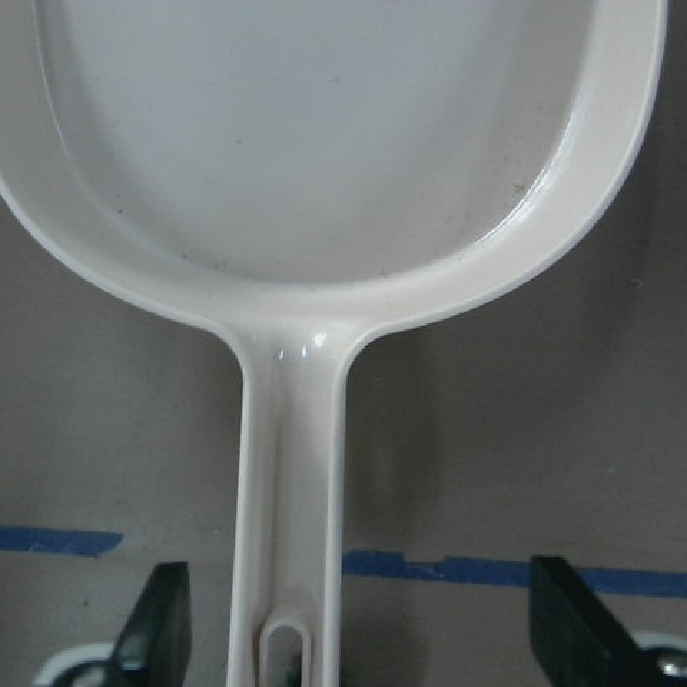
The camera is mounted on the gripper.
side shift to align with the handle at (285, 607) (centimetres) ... left: 2
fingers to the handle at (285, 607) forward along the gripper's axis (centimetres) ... 2
